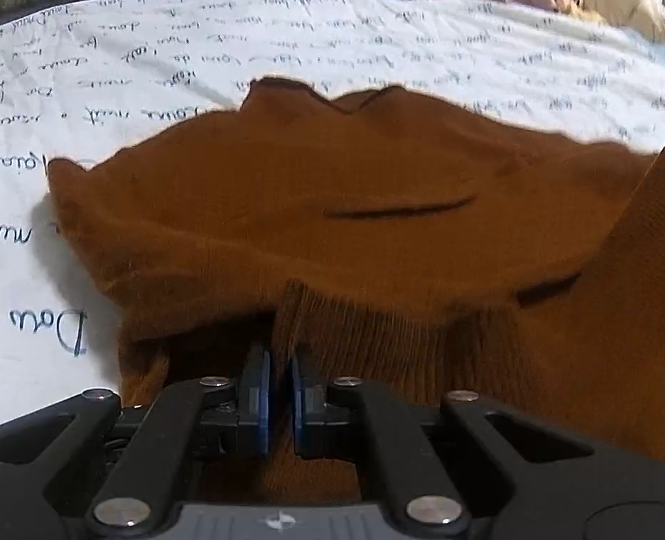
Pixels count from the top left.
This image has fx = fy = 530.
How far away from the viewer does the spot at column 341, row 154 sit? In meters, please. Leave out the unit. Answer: 0.340
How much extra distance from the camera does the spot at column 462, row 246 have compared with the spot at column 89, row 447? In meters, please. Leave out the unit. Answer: 0.200
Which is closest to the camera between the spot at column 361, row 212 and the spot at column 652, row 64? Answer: spot at column 361, row 212
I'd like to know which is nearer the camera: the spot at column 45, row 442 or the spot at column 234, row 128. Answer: spot at column 45, row 442
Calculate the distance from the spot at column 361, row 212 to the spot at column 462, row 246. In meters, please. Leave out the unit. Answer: 0.057
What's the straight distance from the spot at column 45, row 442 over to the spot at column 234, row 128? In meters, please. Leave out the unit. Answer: 0.298
